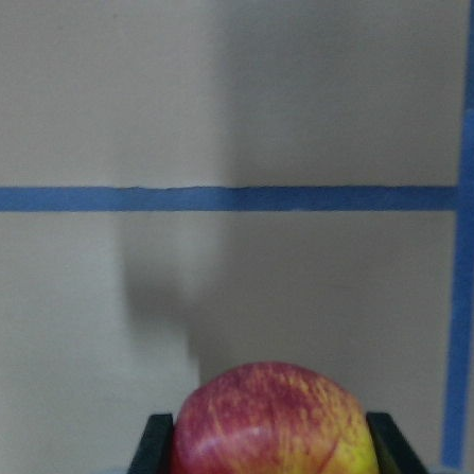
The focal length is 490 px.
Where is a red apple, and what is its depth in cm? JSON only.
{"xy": [270, 435], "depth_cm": 13.0}
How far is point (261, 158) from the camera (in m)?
0.198
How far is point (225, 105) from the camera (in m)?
0.196
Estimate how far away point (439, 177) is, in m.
0.199
